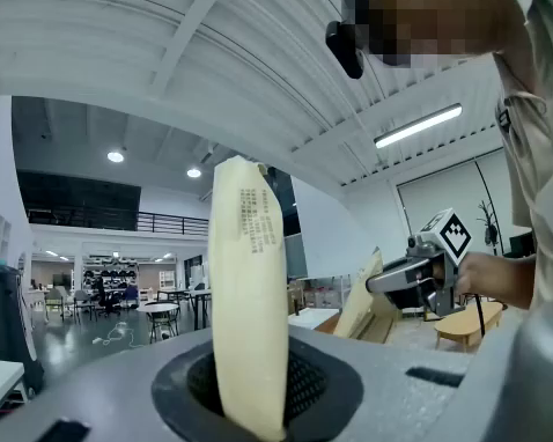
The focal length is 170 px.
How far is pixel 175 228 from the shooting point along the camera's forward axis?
21.518 feet

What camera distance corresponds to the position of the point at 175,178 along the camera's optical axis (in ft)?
22.52

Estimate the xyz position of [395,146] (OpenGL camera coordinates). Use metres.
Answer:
(2.036, 1.272, -2.679)

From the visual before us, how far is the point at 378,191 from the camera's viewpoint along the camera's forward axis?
139.90 inches

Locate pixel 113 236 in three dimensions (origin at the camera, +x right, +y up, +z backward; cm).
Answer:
(-554.8, -44.9, -444.0)

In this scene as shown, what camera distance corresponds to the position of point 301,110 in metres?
1.81

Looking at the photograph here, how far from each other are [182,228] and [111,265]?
10.267 feet

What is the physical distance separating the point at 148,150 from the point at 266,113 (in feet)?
20.58

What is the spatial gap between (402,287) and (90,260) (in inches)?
291.85

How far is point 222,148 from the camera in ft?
18.42

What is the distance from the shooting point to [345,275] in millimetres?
3343

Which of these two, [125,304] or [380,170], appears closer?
[380,170]

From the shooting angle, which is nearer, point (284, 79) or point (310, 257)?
point (284, 79)

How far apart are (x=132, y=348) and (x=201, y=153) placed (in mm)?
5888

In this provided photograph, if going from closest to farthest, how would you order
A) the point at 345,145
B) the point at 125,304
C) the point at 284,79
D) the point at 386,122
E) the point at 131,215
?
the point at 284,79, the point at 386,122, the point at 345,145, the point at 125,304, the point at 131,215

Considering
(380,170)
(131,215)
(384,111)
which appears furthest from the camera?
(131,215)

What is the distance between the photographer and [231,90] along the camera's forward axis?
141.3 cm

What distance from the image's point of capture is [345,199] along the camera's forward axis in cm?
401.3

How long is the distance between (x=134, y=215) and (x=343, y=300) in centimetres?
746.6

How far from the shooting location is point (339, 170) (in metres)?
3.29

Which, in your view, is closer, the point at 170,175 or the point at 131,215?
the point at 131,215

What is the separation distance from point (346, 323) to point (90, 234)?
714.9 cm

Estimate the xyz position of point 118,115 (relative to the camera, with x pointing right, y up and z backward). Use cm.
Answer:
(-496.9, 368.1, -387.8)
